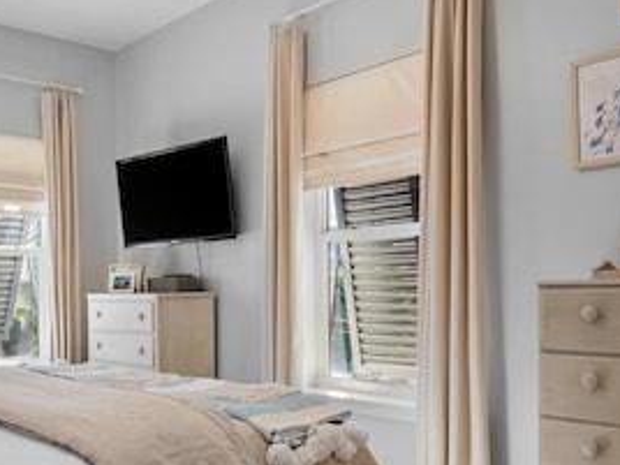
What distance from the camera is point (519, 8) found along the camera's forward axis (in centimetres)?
290

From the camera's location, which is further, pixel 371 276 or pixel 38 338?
pixel 38 338

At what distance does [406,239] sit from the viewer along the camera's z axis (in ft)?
11.1

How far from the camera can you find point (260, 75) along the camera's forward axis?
12.9 feet

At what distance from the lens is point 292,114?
3630 millimetres

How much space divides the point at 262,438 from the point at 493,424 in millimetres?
1386

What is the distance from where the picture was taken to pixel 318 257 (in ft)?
12.1

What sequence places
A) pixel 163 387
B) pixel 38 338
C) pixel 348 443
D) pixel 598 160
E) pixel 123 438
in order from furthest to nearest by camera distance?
pixel 38 338 → pixel 598 160 → pixel 163 387 → pixel 348 443 → pixel 123 438

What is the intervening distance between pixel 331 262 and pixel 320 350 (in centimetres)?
45

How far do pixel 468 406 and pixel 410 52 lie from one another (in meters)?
1.52

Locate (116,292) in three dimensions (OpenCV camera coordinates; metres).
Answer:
(-1.16, 0.36, 4.08)

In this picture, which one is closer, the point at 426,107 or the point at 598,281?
the point at 598,281

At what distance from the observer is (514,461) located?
2.78m

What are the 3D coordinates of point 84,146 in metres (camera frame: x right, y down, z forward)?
(-1.55, -0.58, 4.73)

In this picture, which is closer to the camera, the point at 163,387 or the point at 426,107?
the point at 163,387

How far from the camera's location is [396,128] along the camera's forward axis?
325 centimetres

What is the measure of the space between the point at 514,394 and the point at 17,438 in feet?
6.20

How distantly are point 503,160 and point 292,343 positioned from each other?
1.34 metres

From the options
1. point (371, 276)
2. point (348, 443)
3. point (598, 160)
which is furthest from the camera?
point (371, 276)

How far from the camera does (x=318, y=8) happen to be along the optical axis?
3.61m

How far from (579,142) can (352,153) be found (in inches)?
41.4

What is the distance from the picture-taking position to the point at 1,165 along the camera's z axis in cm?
425

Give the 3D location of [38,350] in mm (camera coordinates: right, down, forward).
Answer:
(-1809, 782, 4445)
